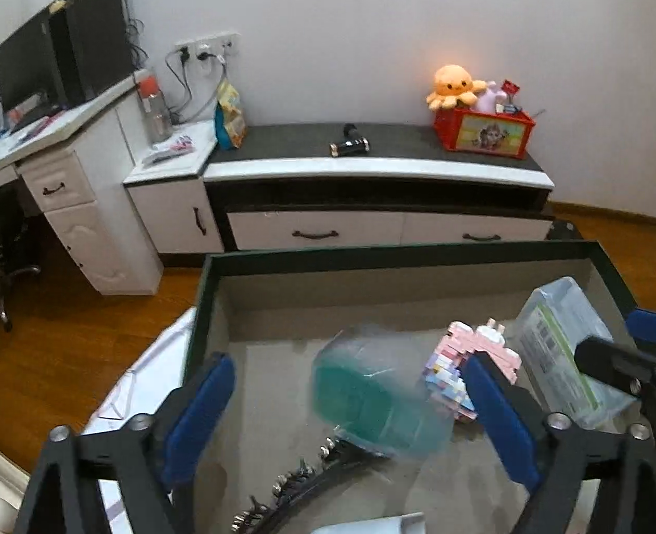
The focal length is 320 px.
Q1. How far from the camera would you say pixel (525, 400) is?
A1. 7.2 centimetres.

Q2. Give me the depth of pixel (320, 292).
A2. 20.1 centimetres.

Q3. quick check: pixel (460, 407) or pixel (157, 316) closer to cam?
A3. Pixel (460, 407).

